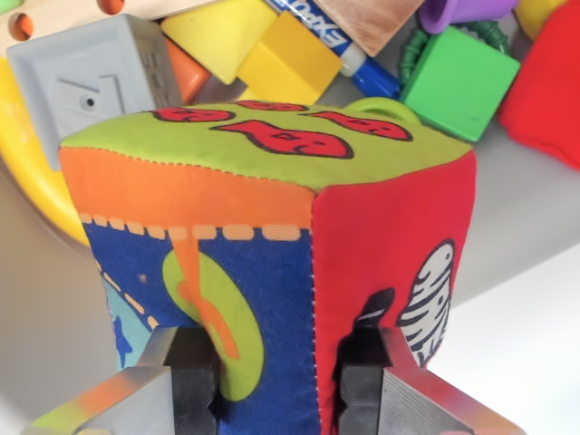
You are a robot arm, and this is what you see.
> Which is closer: the spot at column 548, row 298, the spot at column 54, row 266?
the spot at column 54, row 266
> Please report the distance between the lens and the spot at column 44, row 279. (Unit: cm)
26.0 centimetres
> Guess how far the spot at column 362, row 29 is from the lens. (Unit: cm)
24.0 centimetres
> What distance separates the spot at column 410, row 18 from the camera? (Unit: cm)
26.0 centimetres
> What's the depth of the spot at column 211, row 34 in this frame? (Unit: cm)
23.9 centimetres
> Find the distance between the spot at column 279, row 310 and the camera. (Unit: cm)
10.1 centimetres
